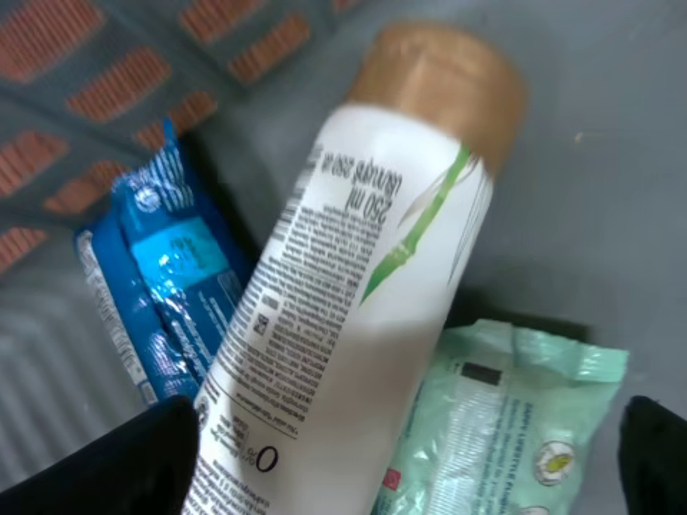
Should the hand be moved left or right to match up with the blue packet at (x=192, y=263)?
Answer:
The answer is left.
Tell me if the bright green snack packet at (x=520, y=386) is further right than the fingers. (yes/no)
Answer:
yes
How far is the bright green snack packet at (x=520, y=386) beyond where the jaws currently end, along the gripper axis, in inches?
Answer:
Still 1.3 in.
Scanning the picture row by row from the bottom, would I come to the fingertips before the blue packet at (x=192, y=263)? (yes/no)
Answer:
Yes.
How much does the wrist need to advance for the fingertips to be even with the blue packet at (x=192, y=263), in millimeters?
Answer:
That'd be 52 mm.
